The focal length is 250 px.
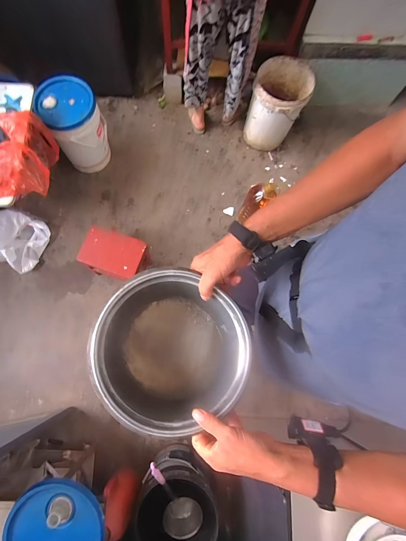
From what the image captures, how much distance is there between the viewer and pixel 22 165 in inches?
40.21

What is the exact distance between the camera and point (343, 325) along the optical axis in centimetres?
32.5

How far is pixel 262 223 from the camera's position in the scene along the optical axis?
0.423 meters

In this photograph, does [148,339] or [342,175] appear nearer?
[342,175]

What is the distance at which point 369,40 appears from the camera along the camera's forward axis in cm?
164.1

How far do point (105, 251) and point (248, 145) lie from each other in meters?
1.211

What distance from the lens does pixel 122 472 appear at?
43.56 inches

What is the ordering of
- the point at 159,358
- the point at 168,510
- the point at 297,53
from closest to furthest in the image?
the point at 159,358 < the point at 168,510 < the point at 297,53

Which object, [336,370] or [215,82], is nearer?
[336,370]

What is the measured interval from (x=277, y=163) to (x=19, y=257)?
172.2 cm

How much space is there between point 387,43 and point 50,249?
7.479 ft

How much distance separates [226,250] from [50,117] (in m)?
1.407

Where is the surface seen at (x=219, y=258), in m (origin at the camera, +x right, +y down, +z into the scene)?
(0.023, -0.016, 0.425)

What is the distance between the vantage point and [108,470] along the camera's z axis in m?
1.097

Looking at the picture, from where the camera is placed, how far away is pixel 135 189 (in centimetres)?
158.3

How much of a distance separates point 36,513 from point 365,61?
8.960 ft

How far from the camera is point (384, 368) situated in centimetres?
27.4

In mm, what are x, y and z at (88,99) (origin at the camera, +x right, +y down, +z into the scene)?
(-584, -842, 1298)

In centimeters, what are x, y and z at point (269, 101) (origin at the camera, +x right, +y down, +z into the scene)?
(33.4, -87.7, 146.5)

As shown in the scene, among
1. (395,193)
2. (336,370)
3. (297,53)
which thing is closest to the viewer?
(395,193)

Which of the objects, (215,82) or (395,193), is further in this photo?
(215,82)

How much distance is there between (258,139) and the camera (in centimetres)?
177.8

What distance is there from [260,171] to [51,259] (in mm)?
1423
